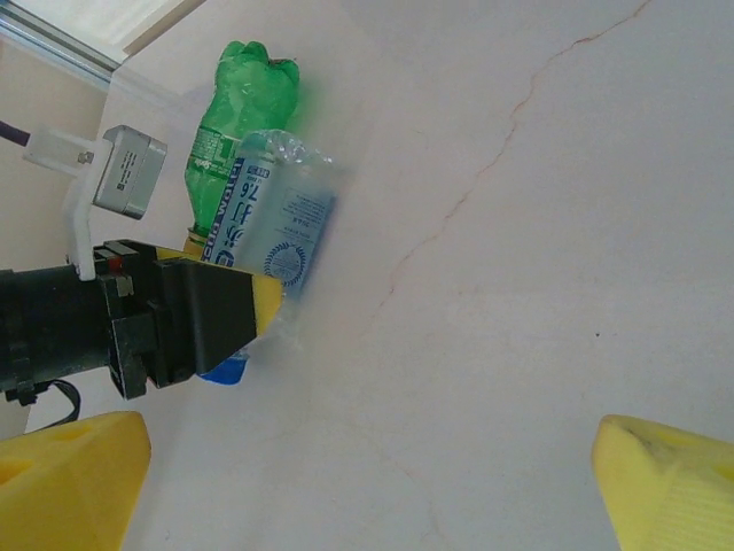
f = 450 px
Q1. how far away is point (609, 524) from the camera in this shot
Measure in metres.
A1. 0.170 m

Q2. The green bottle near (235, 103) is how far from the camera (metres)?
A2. 0.311 m

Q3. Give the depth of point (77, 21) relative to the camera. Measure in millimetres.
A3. 632 mm

